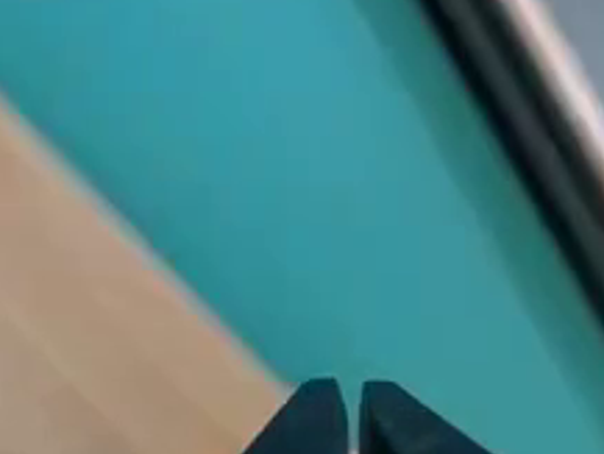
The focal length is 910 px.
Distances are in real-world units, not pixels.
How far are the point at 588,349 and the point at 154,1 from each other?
169 millimetres

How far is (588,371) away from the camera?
10.90 inches

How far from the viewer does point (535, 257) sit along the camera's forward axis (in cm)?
28.2

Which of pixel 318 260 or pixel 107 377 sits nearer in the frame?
pixel 107 377

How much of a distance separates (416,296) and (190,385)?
8.3cm

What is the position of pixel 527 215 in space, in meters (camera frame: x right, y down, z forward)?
(0.070, -0.003, 0.285)

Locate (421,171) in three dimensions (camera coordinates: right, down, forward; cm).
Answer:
(3.7, -1.7, 28.2)

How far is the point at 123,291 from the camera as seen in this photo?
22.1 centimetres

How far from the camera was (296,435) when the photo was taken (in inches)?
3.48

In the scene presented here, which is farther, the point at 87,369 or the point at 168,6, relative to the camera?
the point at 168,6

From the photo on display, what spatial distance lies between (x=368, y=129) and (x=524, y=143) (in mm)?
48

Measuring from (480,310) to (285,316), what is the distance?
60 millimetres

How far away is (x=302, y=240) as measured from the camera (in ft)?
0.89

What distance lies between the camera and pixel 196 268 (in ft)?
0.86

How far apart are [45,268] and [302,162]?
3.50 inches

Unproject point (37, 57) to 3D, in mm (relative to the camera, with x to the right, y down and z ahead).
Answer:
(-77, -49, 269)

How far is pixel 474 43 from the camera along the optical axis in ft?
0.94

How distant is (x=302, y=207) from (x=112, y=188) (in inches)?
2.18

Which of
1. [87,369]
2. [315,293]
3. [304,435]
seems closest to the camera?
[304,435]

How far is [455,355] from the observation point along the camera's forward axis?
271mm

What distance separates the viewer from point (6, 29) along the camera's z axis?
269 millimetres

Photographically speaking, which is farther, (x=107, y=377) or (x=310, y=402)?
(x=107, y=377)

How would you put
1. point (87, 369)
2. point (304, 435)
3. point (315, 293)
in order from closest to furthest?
point (304, 435) < point (87, 369) < point (315, 293)
